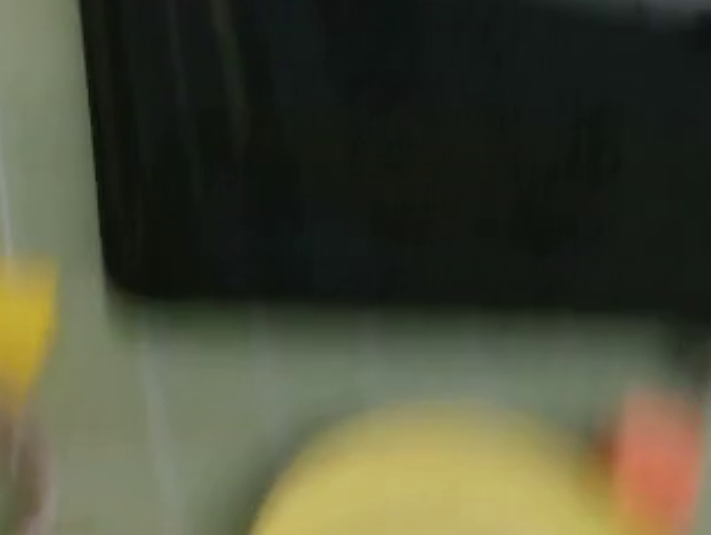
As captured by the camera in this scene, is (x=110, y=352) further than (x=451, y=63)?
No

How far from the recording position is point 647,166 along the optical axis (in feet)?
2.49

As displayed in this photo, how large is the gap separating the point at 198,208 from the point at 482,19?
276 mm

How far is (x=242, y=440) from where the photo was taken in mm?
547

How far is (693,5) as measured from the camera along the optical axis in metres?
0.90

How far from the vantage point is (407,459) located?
56.6 cm

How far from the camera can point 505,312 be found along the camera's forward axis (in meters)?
0.64

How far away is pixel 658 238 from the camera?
71.7 centimetres

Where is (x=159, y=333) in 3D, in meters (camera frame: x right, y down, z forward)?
(-0.078, 0.026, 0.567)

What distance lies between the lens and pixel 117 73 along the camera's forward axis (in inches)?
24.83

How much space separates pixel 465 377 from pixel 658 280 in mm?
141

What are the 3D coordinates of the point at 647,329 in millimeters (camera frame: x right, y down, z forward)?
(141, 30, 677)

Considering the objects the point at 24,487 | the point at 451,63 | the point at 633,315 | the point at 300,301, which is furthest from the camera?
the point at 451,63

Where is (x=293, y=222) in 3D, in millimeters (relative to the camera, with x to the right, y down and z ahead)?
(-27, -20, 617)

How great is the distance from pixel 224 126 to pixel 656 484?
246mm

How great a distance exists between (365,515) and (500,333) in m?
0.13

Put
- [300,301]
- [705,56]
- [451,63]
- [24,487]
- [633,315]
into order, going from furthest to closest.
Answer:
[705,56] > [451,63] > [633,315] > [300,301] > [24,487]

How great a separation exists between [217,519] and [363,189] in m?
0.19

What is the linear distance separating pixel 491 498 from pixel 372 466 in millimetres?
51

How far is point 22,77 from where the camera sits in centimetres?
63.6

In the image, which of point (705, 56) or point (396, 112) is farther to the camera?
point (705, 56)

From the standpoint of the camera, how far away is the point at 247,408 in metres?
0.56

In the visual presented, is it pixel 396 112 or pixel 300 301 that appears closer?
pixel 300 301
